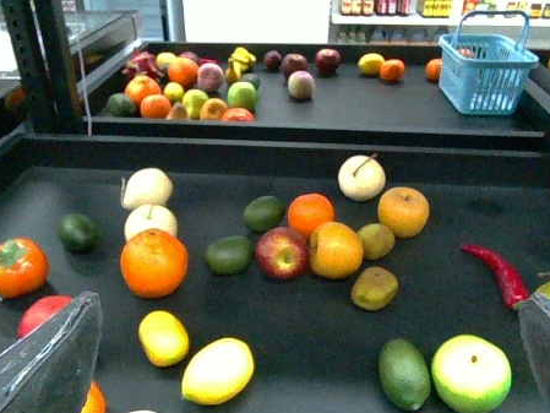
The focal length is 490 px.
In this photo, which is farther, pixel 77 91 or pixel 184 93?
pixel 184 93

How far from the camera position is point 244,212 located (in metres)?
0.892

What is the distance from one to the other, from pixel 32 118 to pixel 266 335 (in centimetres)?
77.4

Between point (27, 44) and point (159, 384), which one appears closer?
point (159, 384)

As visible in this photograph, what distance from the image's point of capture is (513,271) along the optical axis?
30.13 inches

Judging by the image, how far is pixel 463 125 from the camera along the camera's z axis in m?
1.422

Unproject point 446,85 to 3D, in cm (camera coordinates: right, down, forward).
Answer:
(56.7, -40.2, 161.6)

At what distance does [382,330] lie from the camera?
2.241ft

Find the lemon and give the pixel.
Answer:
[218,369]

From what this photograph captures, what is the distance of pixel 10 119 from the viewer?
1.162 meters

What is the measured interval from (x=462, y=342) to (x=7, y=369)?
23.65 inches

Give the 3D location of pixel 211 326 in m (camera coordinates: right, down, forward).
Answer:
(-0.089, 0.168, 0.682)

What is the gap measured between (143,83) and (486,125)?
102.1 cm

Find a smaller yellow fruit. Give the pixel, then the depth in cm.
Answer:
[163, 337], 60.2 cm

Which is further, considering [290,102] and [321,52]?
[321,52]

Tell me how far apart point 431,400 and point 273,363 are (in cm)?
19.7

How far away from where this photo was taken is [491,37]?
5.462ft

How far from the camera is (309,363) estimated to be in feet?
2.070

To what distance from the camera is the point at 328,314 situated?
70.6 cm
